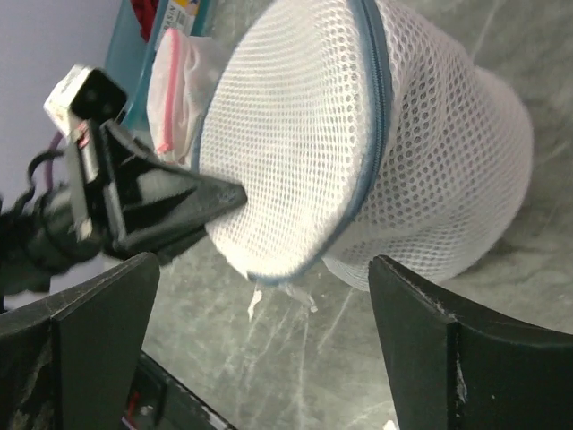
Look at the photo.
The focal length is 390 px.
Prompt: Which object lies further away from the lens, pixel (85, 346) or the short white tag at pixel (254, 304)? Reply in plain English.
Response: Comparing pixel (85, 346) with the short white tag at pixel (254, 304), the object at greater depth is the short white tag at pixel (254, 304).

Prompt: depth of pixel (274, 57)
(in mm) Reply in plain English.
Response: The camera is separated from pixel (274, 57) by 220 mm.

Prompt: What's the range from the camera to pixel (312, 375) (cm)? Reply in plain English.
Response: The distance from the camera to pixel (312, 375) is 32.1 cm.

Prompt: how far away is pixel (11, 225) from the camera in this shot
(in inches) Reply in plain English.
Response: The distance from the camera to pixel (11, 225) is 10.4 in.

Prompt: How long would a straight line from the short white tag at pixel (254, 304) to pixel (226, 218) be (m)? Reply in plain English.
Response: A straight line from the short white tag at pixel (254, 304) to pixel (226, 218) would be 0.170 m long.

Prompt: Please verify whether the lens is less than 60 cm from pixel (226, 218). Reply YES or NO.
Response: YES

